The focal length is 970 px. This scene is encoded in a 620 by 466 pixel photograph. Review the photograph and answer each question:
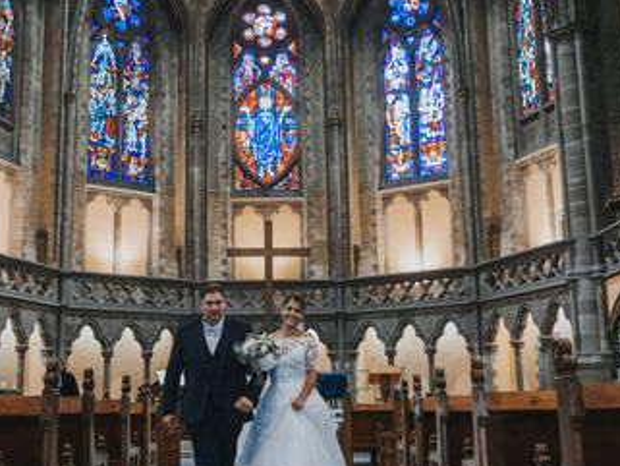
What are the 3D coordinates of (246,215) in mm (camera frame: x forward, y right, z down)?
(23994, -1581, -432)

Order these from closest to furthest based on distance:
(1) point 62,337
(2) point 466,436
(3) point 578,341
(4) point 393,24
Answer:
(2) point 466,436 < (3) point 578,341 < (1) point 62,337 < (4) point 393,24

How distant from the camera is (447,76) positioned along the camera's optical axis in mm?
22940

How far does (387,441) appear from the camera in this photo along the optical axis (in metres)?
13.8

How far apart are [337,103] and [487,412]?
61.9 feet

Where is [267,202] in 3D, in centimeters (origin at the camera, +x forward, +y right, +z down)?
(2390, -105, -76)

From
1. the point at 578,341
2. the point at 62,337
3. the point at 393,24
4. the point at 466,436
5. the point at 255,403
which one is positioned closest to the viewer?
the point at 466,436

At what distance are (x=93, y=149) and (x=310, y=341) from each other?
1581cm

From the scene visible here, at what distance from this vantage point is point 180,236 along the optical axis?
23.3 metres

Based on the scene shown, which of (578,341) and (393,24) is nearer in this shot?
(578,341)

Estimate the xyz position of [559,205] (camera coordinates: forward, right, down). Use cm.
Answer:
(2012, 507, -56)

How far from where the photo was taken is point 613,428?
4.84 m

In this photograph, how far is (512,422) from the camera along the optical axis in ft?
18.6

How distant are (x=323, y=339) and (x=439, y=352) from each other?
8.71ft

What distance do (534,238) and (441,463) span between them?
48.4ft

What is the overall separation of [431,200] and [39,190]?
901cm

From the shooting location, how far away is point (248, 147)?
2428cm

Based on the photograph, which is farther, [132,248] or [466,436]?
[132,248]

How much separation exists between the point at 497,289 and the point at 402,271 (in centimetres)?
287

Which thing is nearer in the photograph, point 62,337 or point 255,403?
point 255,403

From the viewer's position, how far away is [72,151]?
70.9 ft

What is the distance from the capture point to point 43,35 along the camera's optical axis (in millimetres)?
21718

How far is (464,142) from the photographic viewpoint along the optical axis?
72.1 ft
